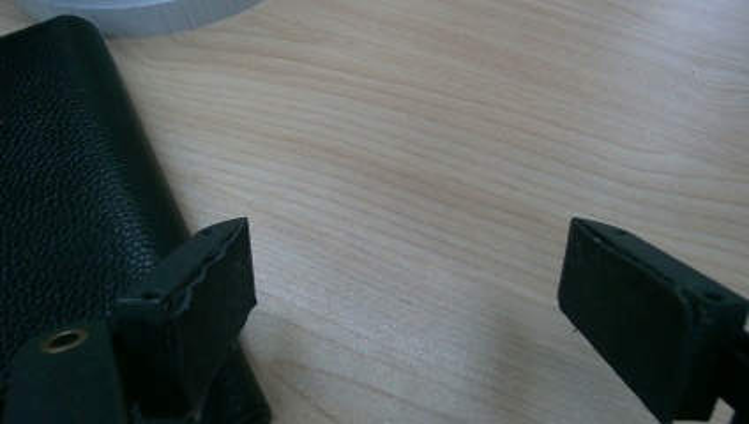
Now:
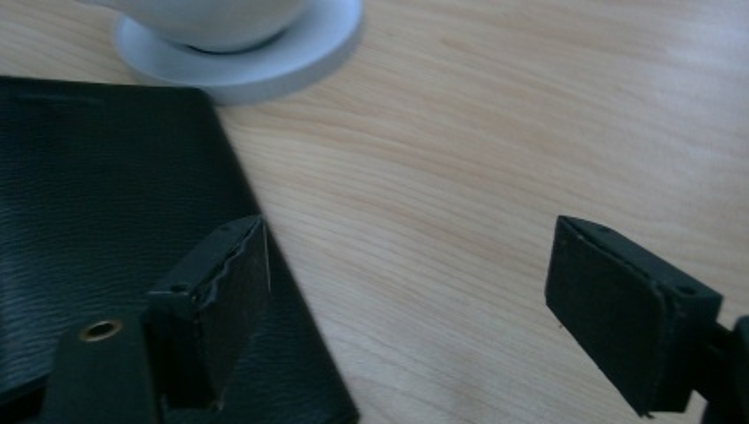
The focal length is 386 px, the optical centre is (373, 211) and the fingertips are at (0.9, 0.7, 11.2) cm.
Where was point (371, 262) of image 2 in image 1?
[307, 215]
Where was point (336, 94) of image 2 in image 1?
[272, 20]
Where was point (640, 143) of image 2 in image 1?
[637, 65]
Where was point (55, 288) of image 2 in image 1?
out of view
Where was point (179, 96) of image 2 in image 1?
[56, 30]
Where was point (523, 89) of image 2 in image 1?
[498, 8]
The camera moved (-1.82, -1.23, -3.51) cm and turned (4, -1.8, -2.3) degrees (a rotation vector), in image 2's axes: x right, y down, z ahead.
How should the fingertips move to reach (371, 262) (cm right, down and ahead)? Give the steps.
Match in image 1: (307, 215)
Lens distortion: small
With the camera's turn undone = (307, 215) rotated by (-4, 1.8, 2.3) degrees = (319, 240)
Shift in x = 319 - 371 = -52 px
Pixels from centre = 319 - 373 = -54 px
Depth = (focal length × move right - pixels from centre × move ahead) / shift = (386 × (-1.82) - (-54) × (-3.51)) / (-52) = (-702.52 - 189.54) / (-52) = -892.06 / (-52) = 17.2 cm
Right of the camera = (x - centre x) × depth / focal length = (371 - 373) × 17.2 / 386 = -0.1 cm
Down from the camera = (y - centre y) × depth / focal length = (262 - 211) × 17.2 / 386 = 2.3 cm
From the fingertips = (right, down, depth) - fingertips = (-0.1, 2.3, 17.2) - (0.9, 0.7, 11.2) = (-1.0, 1.6, 6.0) cm
Between the fingers? no
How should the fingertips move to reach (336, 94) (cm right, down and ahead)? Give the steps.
Match in image 1: (272, 20)
Lens distortion: small
With the camera's turn undone = (272, 20) rotated by (-4, 1.8, 2.3) degrees = (295, 50)
Shift in y = 50 - 94 = -44 px
Pixels from centre = 50 - 211 = -161 px
Depth = (focal length × move down - pixels from centre × move ahead) / shift = (386 × (-1.23) - (-161) × (-3.51)) / (-44) = (-474.78 - 565.11) / (-44) = -1039.89 / (-44) = 23.6 cm
Right of the camera = (x - centre x) × depth / focal length = (336 - 373) × 23.6 / 386 = -2.3 cm
Down from the camera = (y - centre y) × depth / focal length = (94 - 211) × 23.6 / 386 = -7.2 cm
From the fingertips = (right, down, depth) - fingertips = (-2.3, -7.2, 23.6) - (0.9, 0.7, 11.2) = (-3.2, -7.9, 12.4) cm
Between the fingers? no
